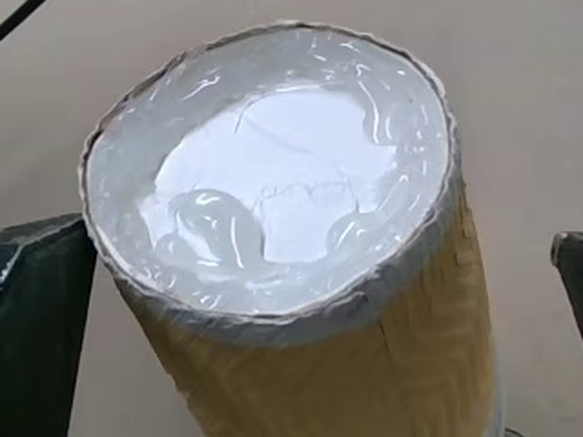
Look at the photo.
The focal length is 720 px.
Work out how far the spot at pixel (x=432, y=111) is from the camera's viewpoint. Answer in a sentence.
The spot at pixel (x=432, y=111) sits 9.1 cm from the camera.
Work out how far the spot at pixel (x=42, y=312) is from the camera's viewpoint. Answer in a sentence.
The spot at pixel (x=42, y=312) sits 8.2 cm from the camera.
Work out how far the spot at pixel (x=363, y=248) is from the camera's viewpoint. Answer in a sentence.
The spot at pixel (x=363, y=248) sits 8.2 cm from the camera.
